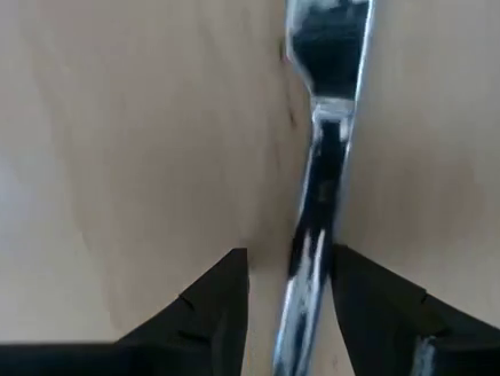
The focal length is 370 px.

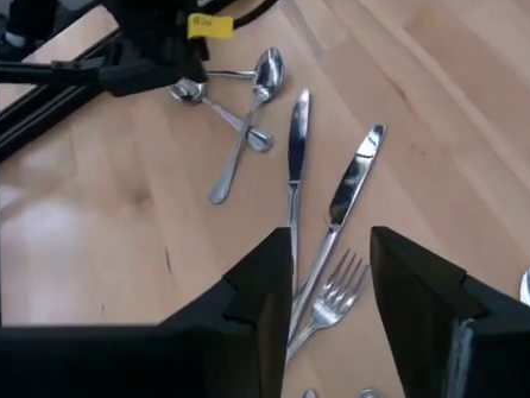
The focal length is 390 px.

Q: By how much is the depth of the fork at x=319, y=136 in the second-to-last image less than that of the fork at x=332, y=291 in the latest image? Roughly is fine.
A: 9 inches.
